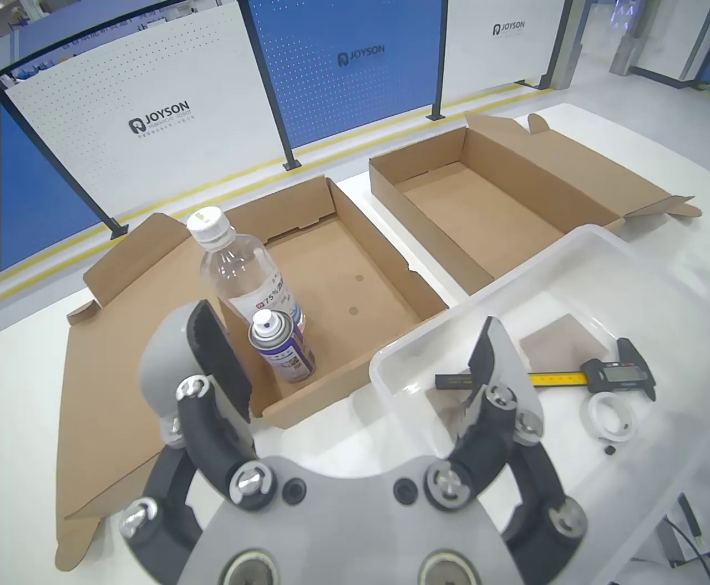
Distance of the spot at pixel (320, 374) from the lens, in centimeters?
About 31.5cm
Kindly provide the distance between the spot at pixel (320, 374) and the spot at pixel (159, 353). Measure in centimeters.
About 23.7cm
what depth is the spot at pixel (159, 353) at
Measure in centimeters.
About 8.9cm
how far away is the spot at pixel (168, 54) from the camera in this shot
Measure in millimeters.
About 1435mm
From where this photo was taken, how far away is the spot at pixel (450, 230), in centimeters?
About 42.6cm
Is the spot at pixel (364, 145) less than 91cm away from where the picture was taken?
No
